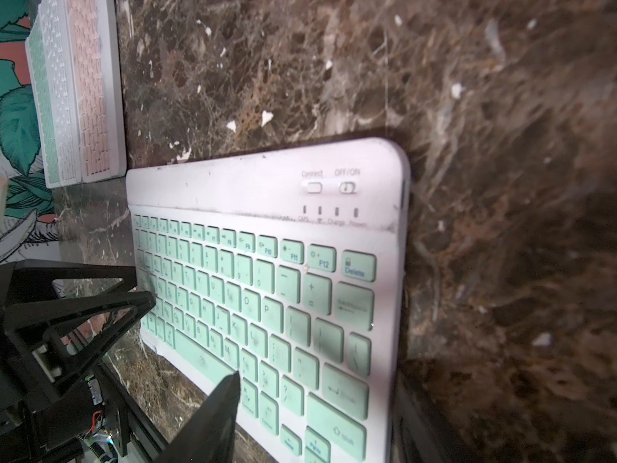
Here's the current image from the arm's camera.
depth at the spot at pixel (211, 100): 153 millimetres
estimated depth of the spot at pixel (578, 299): 62 millimetres
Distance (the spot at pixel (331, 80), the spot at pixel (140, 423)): 389 millimetres
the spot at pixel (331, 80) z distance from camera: 102 millimetres
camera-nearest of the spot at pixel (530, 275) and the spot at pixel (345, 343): the spot at pixel (530, 275)
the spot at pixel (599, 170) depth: 59 millimetres
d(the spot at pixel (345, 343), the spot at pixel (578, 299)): 67 millimetres
